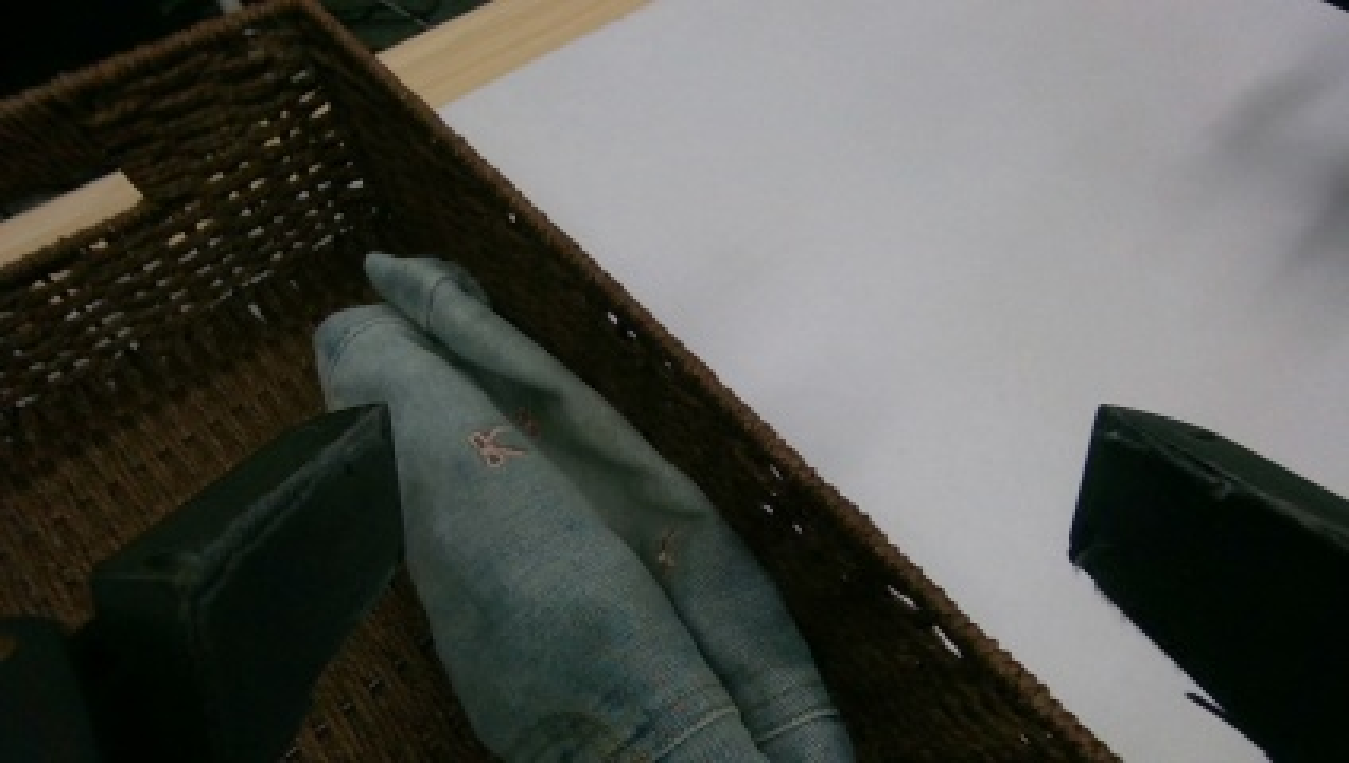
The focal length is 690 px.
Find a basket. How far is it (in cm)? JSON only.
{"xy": [294, 163], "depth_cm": 29.2}
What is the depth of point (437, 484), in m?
0.216
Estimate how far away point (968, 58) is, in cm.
44.1
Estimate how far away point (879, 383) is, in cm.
31.7
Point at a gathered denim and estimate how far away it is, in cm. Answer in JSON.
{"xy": [625, 650], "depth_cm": 18.7}
